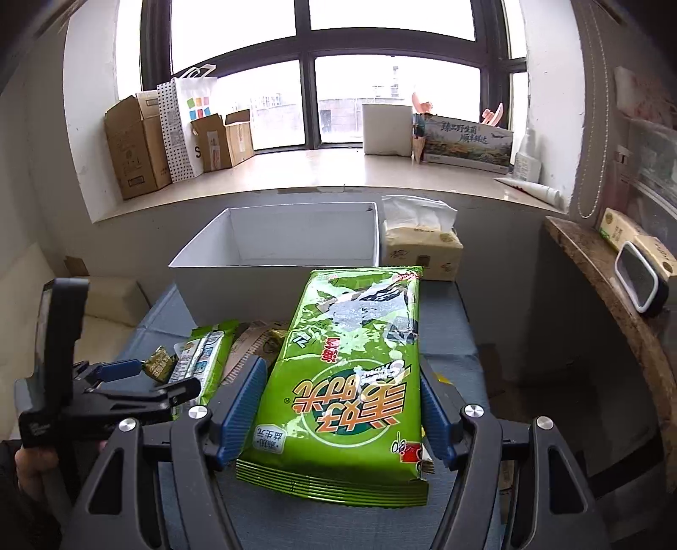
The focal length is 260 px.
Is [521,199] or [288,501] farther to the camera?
[521,199]

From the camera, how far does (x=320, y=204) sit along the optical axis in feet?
1.45

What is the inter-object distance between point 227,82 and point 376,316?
3.970 ft

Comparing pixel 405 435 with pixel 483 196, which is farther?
pixel 483 196

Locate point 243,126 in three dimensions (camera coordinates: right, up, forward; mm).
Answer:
(-346, 641, 808)

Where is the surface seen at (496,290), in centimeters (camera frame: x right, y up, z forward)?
(42.8, 0.7, 58.6)

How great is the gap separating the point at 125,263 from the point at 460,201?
1.03 metres

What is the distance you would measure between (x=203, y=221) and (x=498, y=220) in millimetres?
695

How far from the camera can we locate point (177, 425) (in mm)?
62

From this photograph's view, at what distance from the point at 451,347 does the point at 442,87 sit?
3.258 feet

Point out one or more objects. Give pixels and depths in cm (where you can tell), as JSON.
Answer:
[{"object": "large green seaweed snack pack", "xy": [351, 372], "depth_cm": 10.7}, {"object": "shelf", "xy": [609, 288]}, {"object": "open white box", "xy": [275, 254], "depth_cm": 51.4}, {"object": "tissue pack", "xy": [419, 246], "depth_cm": 40.4}]

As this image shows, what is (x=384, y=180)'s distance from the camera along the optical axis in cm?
52.2

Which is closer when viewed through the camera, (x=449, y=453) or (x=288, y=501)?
(x=449, y=453)

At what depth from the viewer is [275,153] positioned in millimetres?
917

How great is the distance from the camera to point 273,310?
336 mm

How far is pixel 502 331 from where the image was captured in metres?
0.67

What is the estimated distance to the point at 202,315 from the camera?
14.40 inches

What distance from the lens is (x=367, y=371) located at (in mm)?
106
